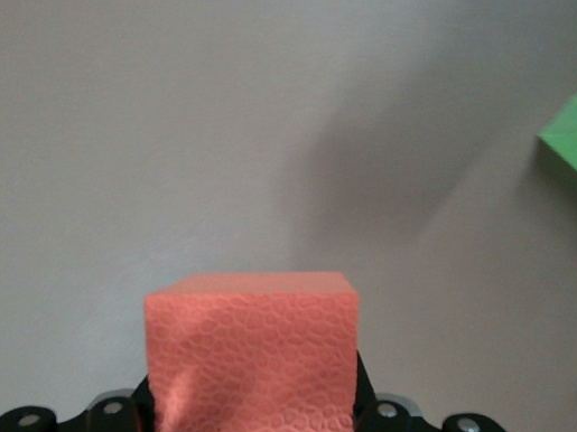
farther from lens, the surface at (183,111) or the orange block @ (253,371): the surface at (183,111)
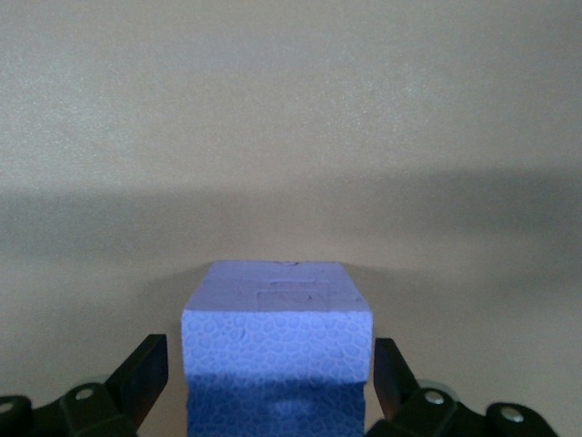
farther from lens, the small purple-blue matte foam cube @ (276,341) or the surface at (34,250): the surface at (34,250)
